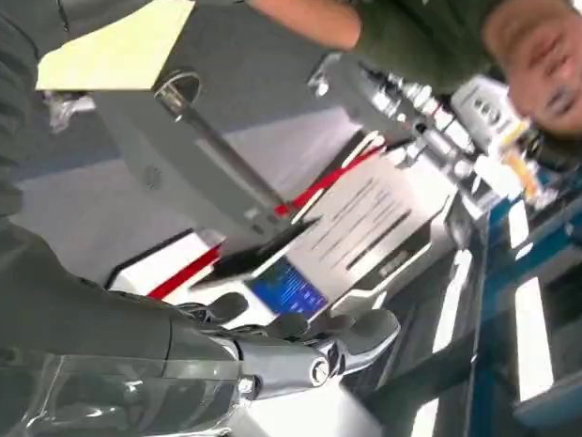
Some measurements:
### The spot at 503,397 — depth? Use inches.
About 108.0 in.

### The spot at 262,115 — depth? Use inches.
About 131.6 in.

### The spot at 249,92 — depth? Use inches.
About 113.6 in.

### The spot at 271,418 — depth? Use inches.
About 132.0 in.

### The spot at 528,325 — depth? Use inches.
About 117.8 in.

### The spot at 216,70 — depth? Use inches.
About 93.4 in.

